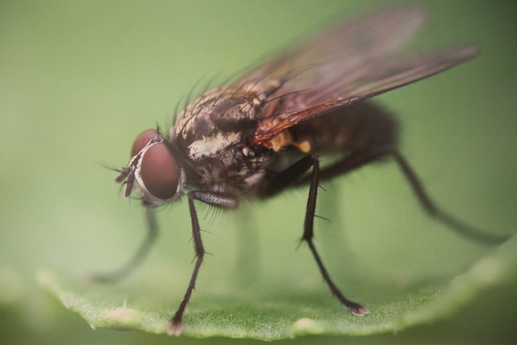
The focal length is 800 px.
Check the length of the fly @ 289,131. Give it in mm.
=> 11
